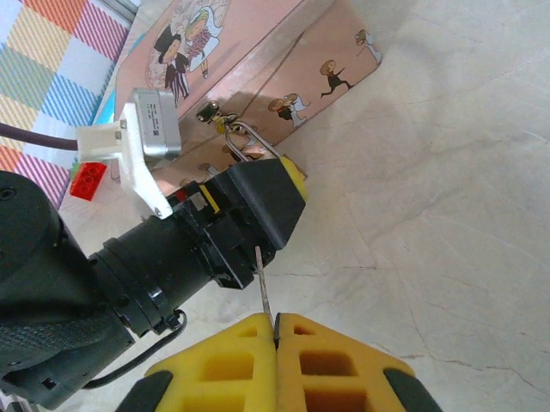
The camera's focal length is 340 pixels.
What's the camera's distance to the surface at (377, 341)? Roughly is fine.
around 20 centimeters
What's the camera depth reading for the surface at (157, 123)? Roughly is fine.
around 20 centimeters
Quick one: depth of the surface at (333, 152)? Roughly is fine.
around 26 centimeters
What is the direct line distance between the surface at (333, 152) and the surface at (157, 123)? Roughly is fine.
around 13 centimeters
